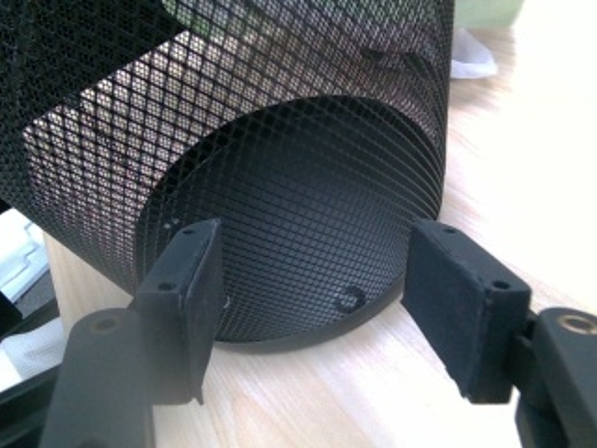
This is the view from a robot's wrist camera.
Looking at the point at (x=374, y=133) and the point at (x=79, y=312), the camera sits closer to the point at (x=374, y=133).
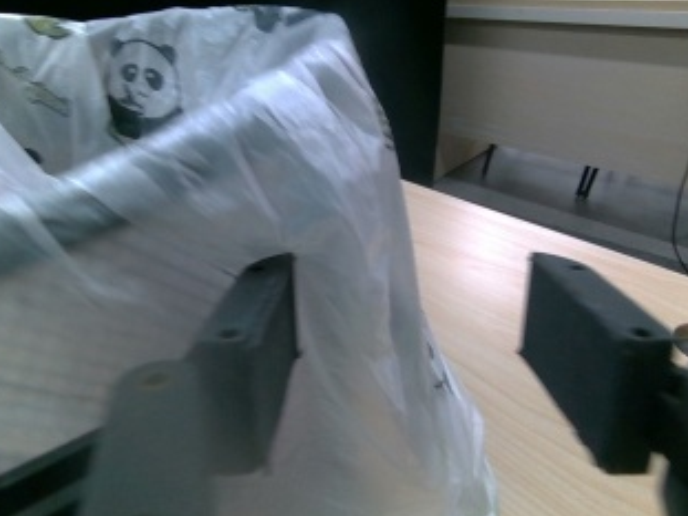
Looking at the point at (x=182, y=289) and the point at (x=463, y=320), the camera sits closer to the point at (x=182, y=289).
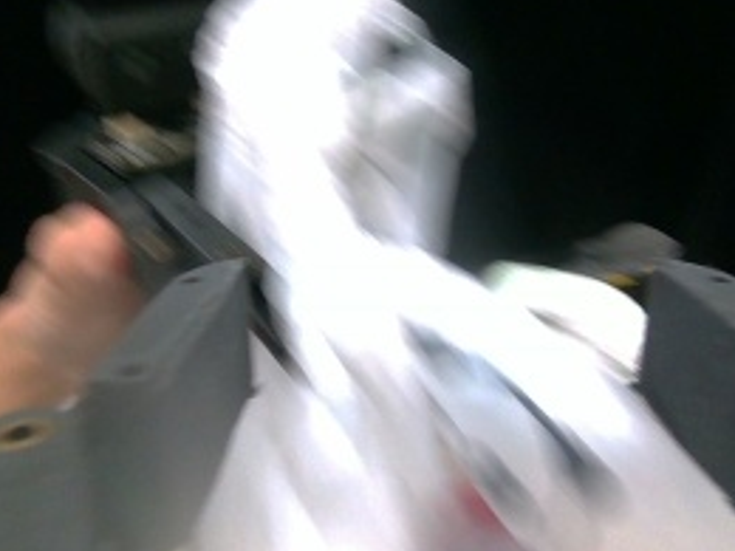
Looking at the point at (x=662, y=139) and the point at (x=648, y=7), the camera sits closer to the point at (x=648, y=7).
